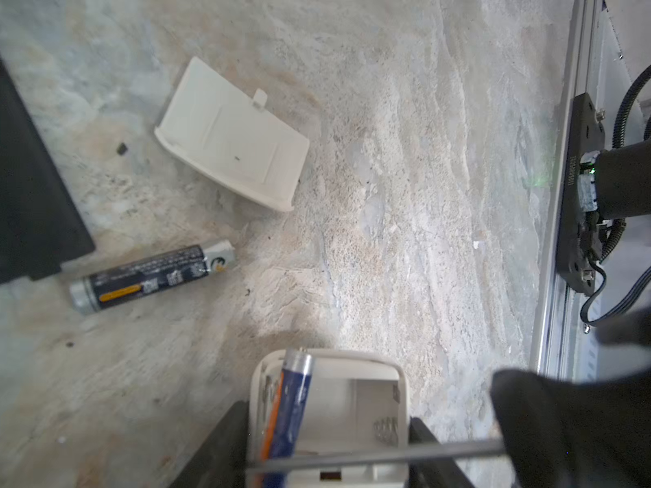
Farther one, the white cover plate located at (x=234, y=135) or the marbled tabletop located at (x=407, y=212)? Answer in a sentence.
In terms of distance to the camera, between the white cover plate located at (x=234, y=135) and the marbled tabletop located at (x=407, y=212) the larger belongs to the marbled tabletop.

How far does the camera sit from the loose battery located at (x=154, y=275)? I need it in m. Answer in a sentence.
The distance between the lens and the loose battery located at (x=154, y=275) is 0.077 m.

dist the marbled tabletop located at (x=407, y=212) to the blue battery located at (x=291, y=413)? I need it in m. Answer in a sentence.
The direct distance between the marbled tabletop located at (x=407, y=212) and the blue battery located at (x=291, y=413) works out to 0.114 m.

